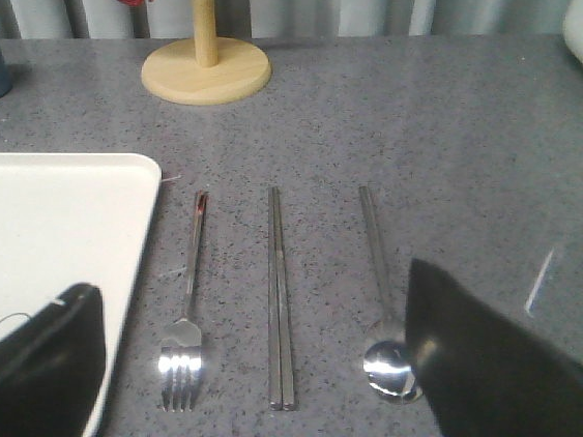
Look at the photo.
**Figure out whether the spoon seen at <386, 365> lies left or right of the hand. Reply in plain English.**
Horizontally, the spoon seen at <386, 365> is offset from the gripper to the right.

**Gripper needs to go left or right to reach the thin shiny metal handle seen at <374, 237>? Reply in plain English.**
Relative to the gripper, the thin shiny metal handle seen at <374, 237> is on the right.

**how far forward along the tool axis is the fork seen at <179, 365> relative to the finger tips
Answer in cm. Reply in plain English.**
The approach depth from the fingertips to the fork seen at <179, 365> is about 14cm.

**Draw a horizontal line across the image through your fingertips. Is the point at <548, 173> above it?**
Yes.

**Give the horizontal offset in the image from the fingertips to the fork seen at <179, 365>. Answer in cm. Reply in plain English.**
The lateral offset of the fork seen at <179, 365> from the gripper fingertips is 4cm to the left.

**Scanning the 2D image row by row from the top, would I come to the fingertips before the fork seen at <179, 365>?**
Yes.

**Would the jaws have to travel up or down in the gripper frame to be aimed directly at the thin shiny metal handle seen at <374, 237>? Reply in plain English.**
To aim directly at the thin shiny metal handle seen at <374, 237>, the end effector must shift, in its own frame, down.

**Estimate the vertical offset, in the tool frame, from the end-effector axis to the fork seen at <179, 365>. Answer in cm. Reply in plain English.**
In the gripper frame, the vertical correction needed to align with the fork seen at <179, 365> is 14cm down.

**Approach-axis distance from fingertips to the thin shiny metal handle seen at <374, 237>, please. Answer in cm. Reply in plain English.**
Counting only the direction the gripper points, the thin shiny metal handle seen at <374, 237> is ahead of the jaw tips by 24cm.

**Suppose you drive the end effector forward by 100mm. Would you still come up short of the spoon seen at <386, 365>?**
yes

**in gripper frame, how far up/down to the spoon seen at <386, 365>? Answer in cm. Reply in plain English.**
The up/down offset of the spoon seen at <386, 365> from the tool axis, in the end effector's frame, is 14cm down.

